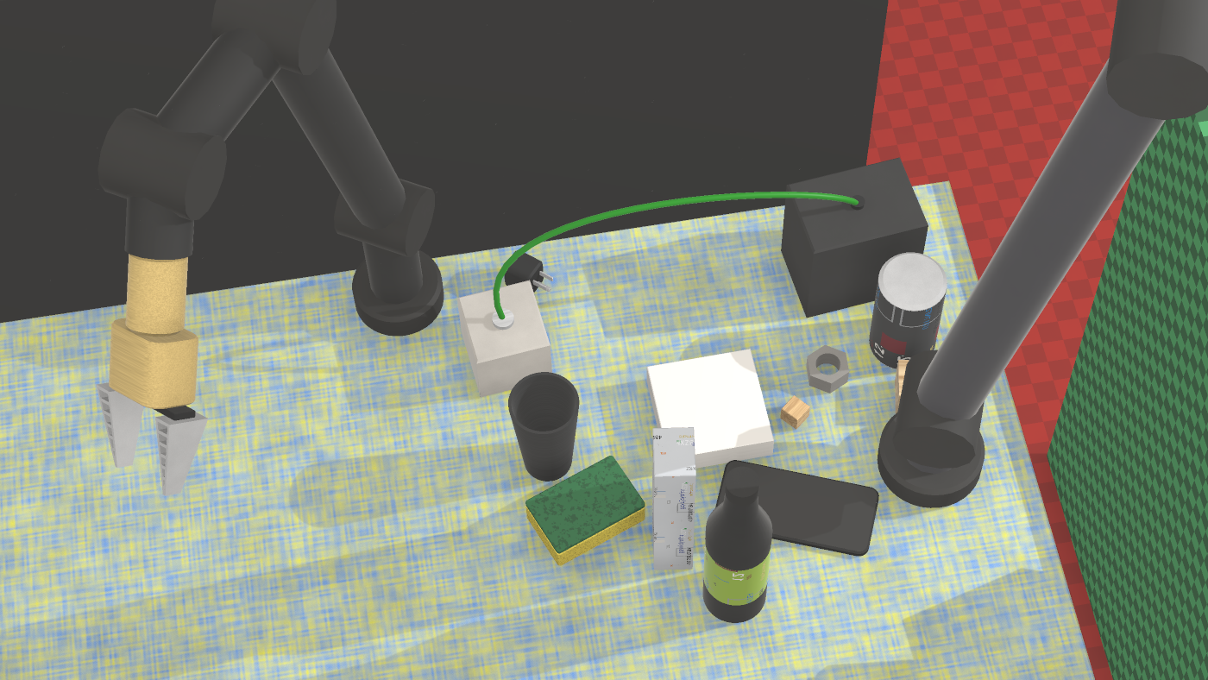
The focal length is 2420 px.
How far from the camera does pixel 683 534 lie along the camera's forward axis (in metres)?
2.24

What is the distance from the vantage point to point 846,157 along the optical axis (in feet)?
9.84

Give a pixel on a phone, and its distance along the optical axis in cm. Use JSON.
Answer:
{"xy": [814, 508], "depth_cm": 232.6}

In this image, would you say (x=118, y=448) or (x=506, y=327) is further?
(x=506, y=327)

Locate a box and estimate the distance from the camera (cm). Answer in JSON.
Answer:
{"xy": [714, 406], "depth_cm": 235.9}

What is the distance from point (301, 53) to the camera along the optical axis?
6.151 feet

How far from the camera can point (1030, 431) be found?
3.17 meters

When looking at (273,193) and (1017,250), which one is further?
(273,193)

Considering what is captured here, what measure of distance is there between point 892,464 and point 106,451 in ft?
2.52

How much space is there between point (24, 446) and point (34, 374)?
0.08m

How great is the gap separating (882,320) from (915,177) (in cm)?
106.1

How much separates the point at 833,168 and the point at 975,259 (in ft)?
1.25

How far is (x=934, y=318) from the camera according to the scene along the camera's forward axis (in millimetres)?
2338

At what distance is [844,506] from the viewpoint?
7.633 feet

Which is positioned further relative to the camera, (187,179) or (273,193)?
(273,193)

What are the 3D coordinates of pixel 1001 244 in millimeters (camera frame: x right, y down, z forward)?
(332, -80, 2019)

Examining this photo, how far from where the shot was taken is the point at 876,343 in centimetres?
239.6

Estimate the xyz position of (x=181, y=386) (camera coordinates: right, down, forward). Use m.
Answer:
(-0.333, 0.036, 1.907)

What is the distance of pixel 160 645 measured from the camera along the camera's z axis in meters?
2.27
